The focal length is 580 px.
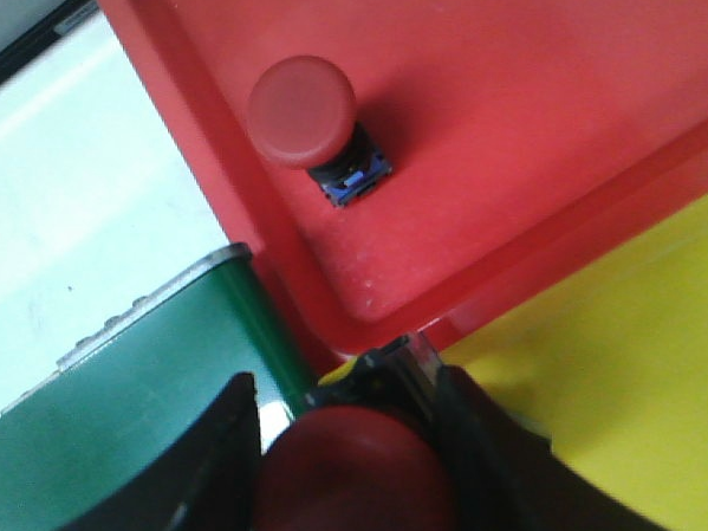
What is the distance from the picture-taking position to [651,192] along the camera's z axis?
21.2cm

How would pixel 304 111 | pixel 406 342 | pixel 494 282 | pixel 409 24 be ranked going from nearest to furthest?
1. pixel 406 342
2. pixel 304 111
3. pixel 494 282
4. pixel 409 24

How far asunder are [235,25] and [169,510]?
26.8 centimetres

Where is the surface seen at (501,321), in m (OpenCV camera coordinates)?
(0.056, 0.021, 0.224)

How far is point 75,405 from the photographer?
8.41 inches

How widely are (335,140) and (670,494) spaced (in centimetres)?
18.9

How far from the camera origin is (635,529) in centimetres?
6.5

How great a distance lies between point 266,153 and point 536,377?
0.144 m

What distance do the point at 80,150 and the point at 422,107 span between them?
179 mm

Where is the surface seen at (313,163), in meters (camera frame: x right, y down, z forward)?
(-0.014, -0.034, 0.196)

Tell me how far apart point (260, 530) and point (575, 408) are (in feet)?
0.598

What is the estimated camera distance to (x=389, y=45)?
0.269m

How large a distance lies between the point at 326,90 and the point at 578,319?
139 mm

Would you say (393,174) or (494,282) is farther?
(393,174)

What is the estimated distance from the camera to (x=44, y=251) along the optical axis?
0.995 ft

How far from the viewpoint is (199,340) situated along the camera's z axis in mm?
206

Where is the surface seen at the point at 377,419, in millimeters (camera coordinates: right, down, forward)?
(4, 25, 97)

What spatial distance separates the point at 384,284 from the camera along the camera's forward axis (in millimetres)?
258

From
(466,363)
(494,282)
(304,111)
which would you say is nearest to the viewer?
(304,111)

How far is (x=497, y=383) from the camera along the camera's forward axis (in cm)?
24.8

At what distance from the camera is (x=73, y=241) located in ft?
0.985

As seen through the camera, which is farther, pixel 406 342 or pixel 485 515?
pixel 406 342
